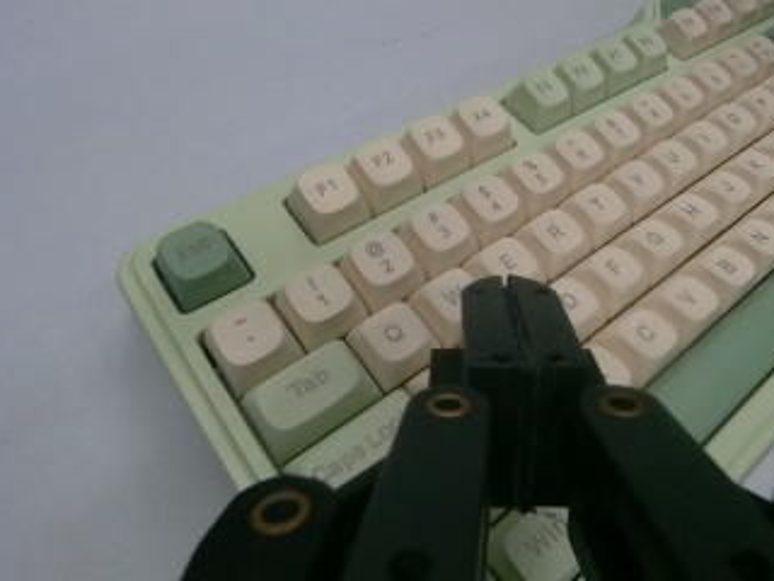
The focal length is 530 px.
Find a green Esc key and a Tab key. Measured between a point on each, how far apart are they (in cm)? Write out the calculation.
Green Esc key: at (199, 262), depth: about 12.8 cm
Tab key: at (308, 390), depth: about 11.8 cm
Gap across the image: about 4.2 cm
Depth gap = 12.8 - 11.8 = 1.0 cm
Distance = sqrt(gap across the image^2 + depth gap^2) = sqrt(4.2^2 + 1.0^2) = 4.3 cm
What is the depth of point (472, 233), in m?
0.15
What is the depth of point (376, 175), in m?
0.15
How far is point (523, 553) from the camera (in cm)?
10.5
